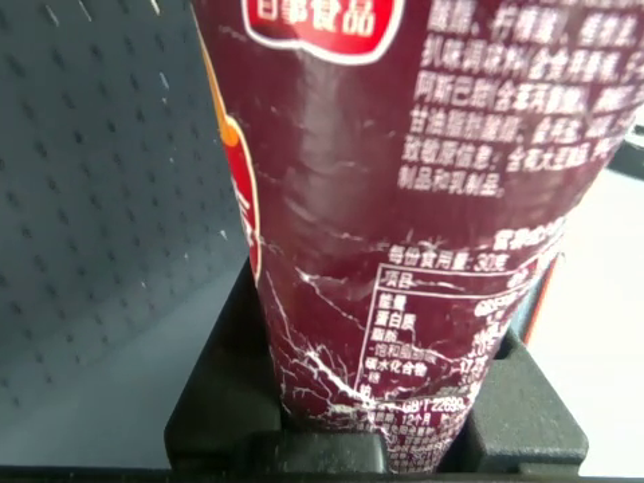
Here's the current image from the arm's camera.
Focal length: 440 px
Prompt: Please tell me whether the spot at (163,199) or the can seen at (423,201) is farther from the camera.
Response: the spot at (163,199)

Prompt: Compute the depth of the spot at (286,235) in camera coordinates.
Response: 0.053 meters

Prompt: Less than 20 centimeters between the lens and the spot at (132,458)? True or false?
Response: false

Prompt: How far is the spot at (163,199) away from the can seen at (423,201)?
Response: 0.340 meters

